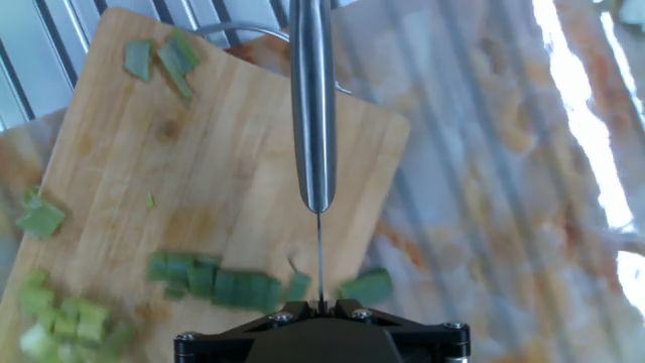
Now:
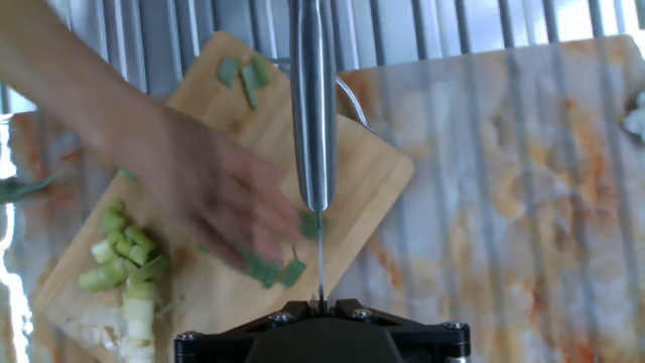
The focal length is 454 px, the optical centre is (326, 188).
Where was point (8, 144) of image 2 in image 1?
out of view
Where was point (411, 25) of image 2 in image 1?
out of view
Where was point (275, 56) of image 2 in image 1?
[195, 25]
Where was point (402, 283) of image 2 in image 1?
[425, 260]
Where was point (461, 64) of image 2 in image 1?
out of view
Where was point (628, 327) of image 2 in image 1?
out of view
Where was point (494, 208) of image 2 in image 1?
[504, 146]
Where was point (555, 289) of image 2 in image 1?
[585, 217]
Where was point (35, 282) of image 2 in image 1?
out of view
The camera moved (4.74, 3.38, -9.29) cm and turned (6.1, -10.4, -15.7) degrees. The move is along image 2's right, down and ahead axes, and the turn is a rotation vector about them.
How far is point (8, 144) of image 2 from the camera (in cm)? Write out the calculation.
Same point in image 1: out of view, so can't triangulate
Depth ≈ 48.6 cm
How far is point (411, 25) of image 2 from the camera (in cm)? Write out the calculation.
Same point in image 1: out of view, so can't triangulate
Depth ≈ 44.2 cm
